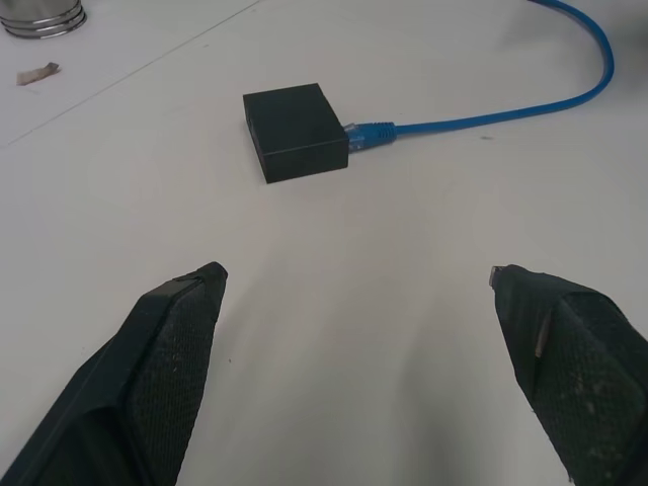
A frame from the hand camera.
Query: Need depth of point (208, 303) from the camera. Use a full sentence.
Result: The range from the camera to point (208, 303) is 9.2 centimetres.
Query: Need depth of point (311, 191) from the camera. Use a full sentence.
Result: The range from the camera to point (311, 191) is 19.9 centimetres.
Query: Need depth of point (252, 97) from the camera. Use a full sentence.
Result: The range from the camera to point (252, 97) is 21.9 centimetres.
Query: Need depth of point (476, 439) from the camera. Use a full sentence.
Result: The range from the camera to point (476, 439) is 12.0 centimetres.
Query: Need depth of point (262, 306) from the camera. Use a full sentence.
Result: The range from the camera to point (262, 306) is 15.6 centimetres.
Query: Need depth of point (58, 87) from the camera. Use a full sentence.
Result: The range from the camera to point (58, 87) is 26.4 centimetres.
